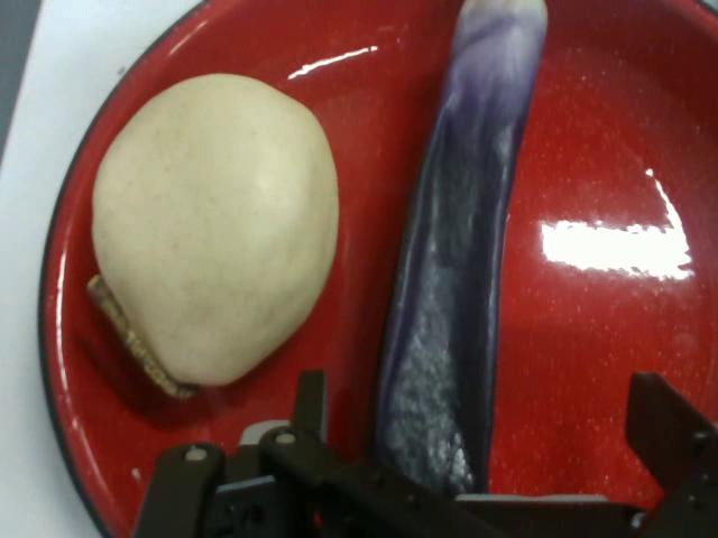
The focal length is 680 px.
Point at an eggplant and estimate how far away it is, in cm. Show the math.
Pixel: (449, 324)
Opposite edges: (406, 236), (502, 249)
Size in pixels = √((502 - 406)² + (249 - 236)²) = 97 px
Physical size ≈ 2.8 cm
Depth = focal length × physical size / size in pixels = 680 × 2.8 / 97 = 19.6 cm
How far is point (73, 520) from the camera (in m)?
0.225
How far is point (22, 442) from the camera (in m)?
0.233
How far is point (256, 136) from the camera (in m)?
0.188
